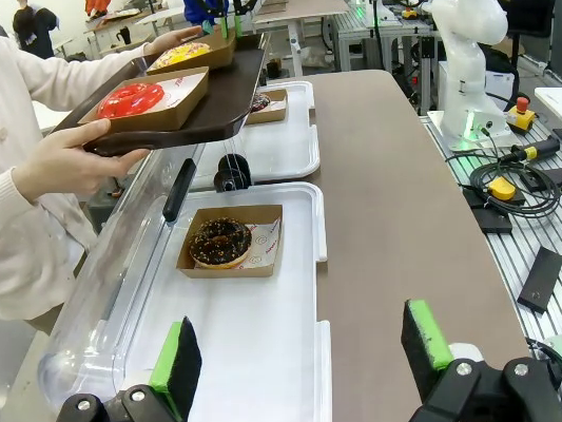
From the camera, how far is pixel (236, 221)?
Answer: 60.5 cm
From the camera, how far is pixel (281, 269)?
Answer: 52.9 cm
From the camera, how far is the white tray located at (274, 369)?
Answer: 41.2 cm
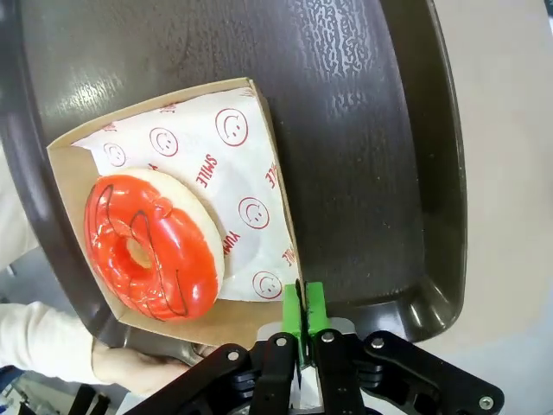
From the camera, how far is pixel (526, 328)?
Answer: 46.3 cm
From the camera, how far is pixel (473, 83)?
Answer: 32.0 cm
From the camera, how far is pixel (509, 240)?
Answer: 39.5 cm
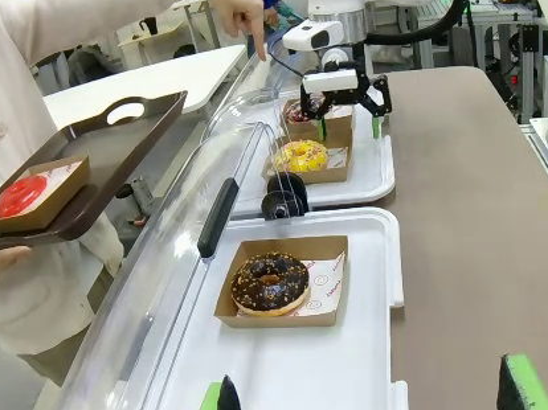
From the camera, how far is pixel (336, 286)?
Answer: 54.6 cm
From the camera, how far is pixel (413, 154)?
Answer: 77.6 cm
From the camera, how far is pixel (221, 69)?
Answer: 150.0 cm
